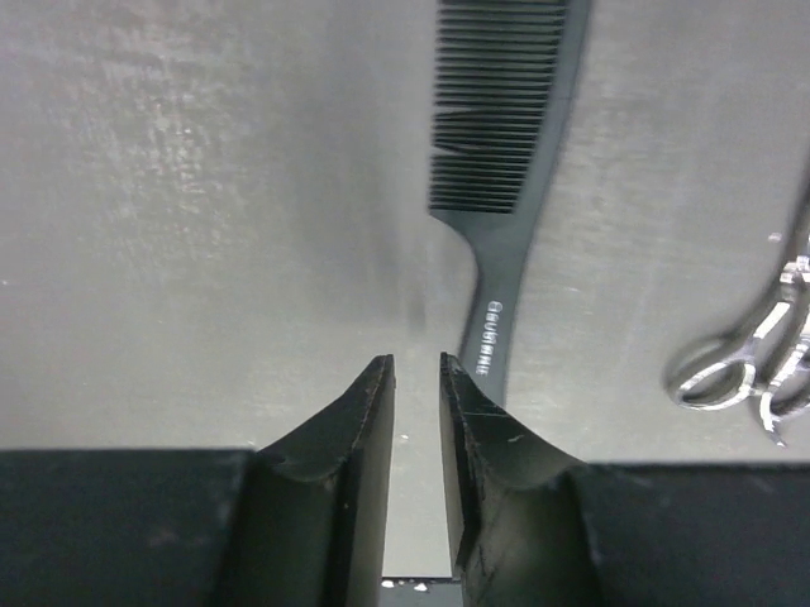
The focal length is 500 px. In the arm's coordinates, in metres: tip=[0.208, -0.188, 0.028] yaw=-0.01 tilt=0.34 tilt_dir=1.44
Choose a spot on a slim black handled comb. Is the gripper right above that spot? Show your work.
Slim black handled comb: pixel (510, 53)
Spot straight below the gripper: (412, 329)
Offset right in the picture ≈ 0.025 m
Offset up in the picture ≈ 0.083 m
Picture right, in the arm's axes = (cos(yaw), sin(yaw)) = (cos(-0.01), sin(-0.01)) = (1.000, -0.010)
Picture up, in the arm's axes = (-sin(yaw), cos(yaw)) = (0.010, 1.000)
Move = offset right × picture right + offset up × picture up = 0.025 × (1.000, -0.010) + 0.083 × (0.010, 1.000) = (0.026, 0.083) m
Goal = tip + move = (0.208, -0.188) + (0.026, 0.083) = (0.234, -0.105) m
Length of the move = √(0.026² + 0.083²) = 0.087 m
Lined up (within 0.02 m)? 0.087 ≥ 0.02, so no
